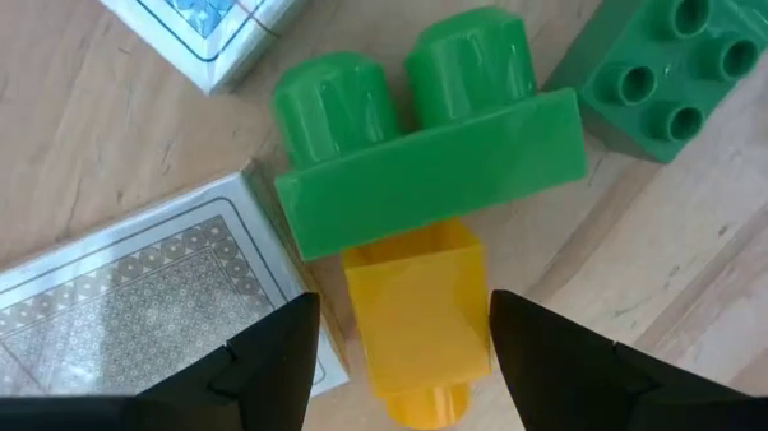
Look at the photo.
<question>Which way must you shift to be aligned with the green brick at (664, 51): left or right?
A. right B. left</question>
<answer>A.</answer>
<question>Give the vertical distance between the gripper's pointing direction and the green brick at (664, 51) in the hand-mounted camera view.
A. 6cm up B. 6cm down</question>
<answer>A.</answer>
